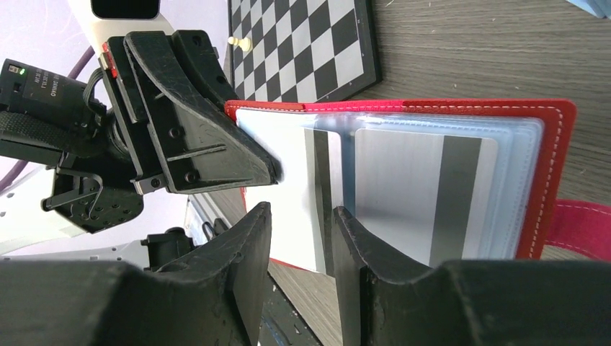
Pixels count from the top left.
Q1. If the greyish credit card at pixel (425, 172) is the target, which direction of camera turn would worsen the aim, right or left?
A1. Left

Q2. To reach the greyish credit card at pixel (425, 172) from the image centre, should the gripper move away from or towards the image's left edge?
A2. Away from

